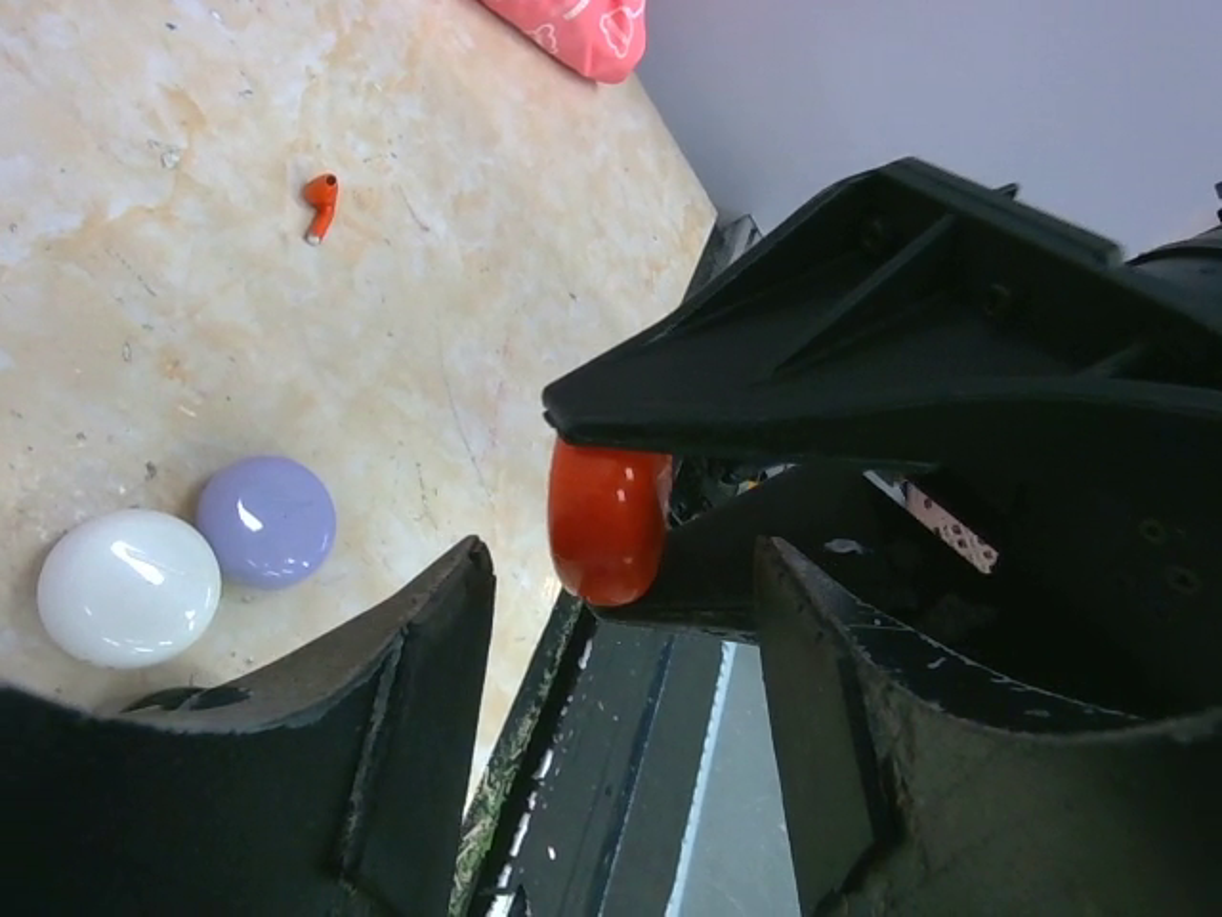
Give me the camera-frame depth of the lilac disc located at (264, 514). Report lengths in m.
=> 0.263m
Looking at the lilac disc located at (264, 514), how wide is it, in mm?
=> 44mm
